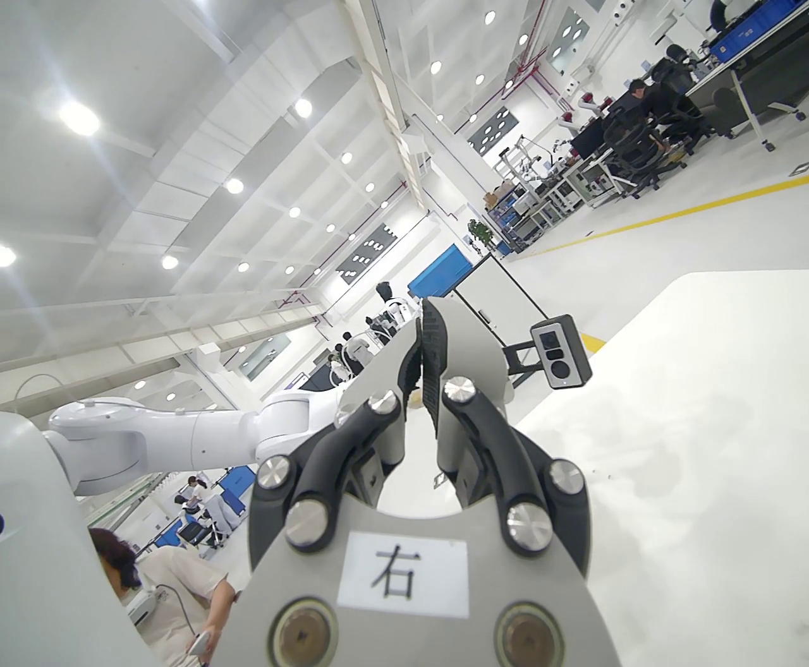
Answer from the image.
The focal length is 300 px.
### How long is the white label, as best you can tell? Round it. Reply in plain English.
Around 2 centimeters long.

